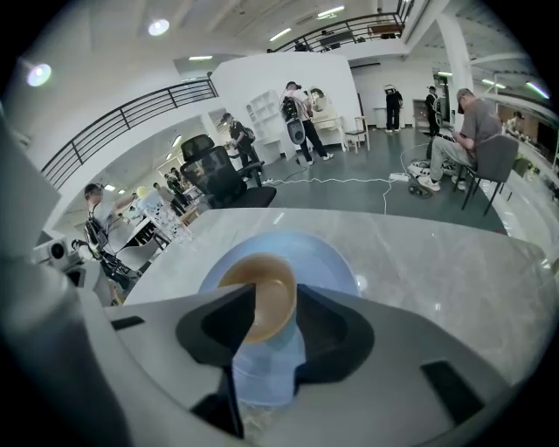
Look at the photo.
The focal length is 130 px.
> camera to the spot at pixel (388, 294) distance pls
12.7 centimeters
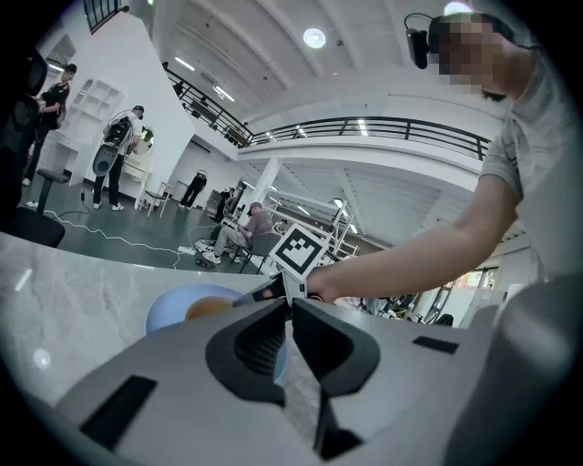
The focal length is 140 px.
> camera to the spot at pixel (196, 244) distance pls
195.5 centimeters
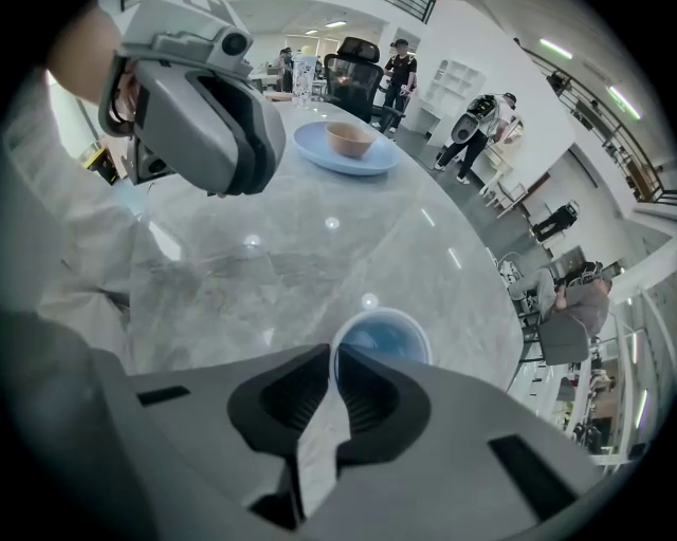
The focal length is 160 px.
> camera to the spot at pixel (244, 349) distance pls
14.8 centimeters
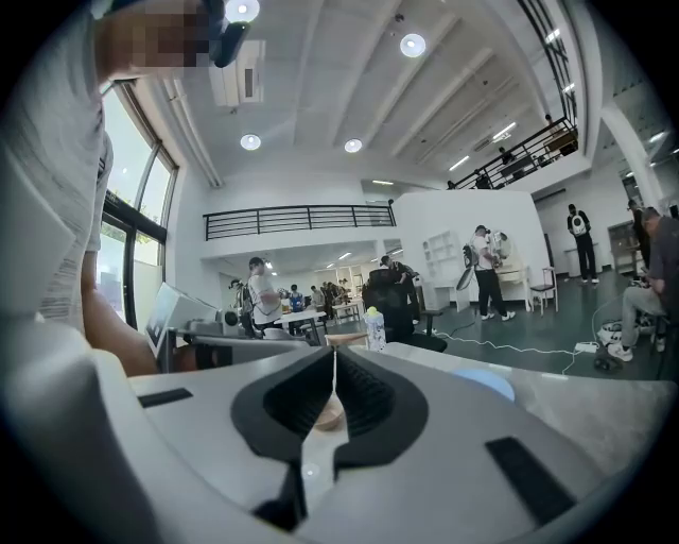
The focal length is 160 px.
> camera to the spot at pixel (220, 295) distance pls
444.9 centimeters
